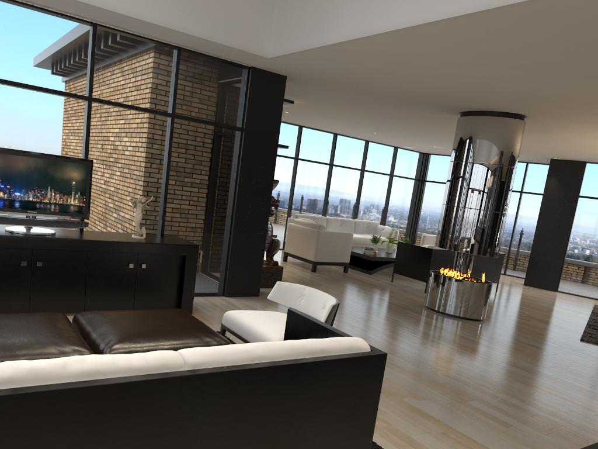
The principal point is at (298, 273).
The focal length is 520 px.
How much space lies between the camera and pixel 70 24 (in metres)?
4.89

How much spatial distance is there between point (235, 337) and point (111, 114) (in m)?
2.62

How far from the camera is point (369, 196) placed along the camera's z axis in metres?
12.8

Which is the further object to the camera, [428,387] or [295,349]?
[428,387]

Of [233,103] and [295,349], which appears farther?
[233,103]

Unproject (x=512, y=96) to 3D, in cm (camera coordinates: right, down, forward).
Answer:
(232, -193, 560)

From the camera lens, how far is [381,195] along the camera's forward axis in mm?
13030

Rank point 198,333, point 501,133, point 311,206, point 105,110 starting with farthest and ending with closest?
point 311,206 → point 501,133 → point 105,110 → point 198,333

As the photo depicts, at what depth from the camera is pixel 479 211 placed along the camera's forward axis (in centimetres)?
677

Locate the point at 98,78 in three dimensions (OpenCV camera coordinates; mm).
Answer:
(-1992, -1943, 5134)

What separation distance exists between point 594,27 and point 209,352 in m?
3.23

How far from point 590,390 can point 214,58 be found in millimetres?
5096

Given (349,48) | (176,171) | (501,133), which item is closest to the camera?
(349,48)

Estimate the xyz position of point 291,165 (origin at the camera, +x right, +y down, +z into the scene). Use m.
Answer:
(-0.17, -2.38, 11.31)

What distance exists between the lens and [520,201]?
1235 cm

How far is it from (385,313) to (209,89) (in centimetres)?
348

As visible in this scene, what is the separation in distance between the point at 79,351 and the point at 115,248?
217cm

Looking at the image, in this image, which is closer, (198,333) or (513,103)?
(198,333)

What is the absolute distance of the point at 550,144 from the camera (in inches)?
348

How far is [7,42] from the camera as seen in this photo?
15.2 feet

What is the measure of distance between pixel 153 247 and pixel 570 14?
3.83 m

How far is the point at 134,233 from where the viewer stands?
548 centimetres

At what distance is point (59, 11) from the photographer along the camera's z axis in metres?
4.77
